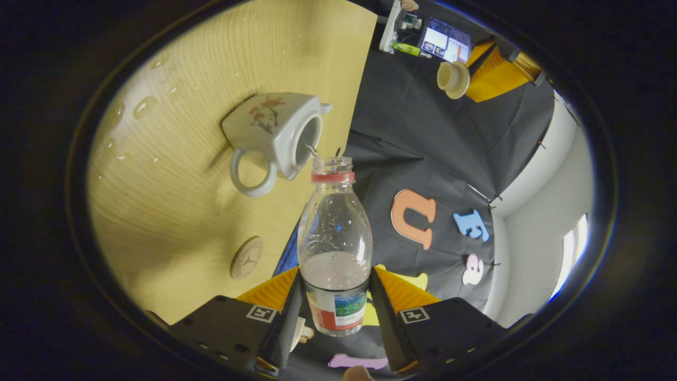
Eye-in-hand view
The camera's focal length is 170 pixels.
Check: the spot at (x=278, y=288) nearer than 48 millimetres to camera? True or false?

False

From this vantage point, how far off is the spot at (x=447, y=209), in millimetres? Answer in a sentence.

The spot at (x=447, y=209) lies at roughly 820 millimetres from the camera.

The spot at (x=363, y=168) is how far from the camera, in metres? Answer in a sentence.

The spot at (x=363, y=168) lies at roughly 0.830 metres from the camera.

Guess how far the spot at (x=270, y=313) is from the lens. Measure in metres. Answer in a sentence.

The z-distance from the camera to the spot at (x=270, y=313) is 0.064 metres.

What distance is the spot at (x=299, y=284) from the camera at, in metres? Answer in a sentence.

The camera is separated from the spot at (x=299, y=284) by 0.114 metres.

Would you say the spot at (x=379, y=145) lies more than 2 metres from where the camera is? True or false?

False

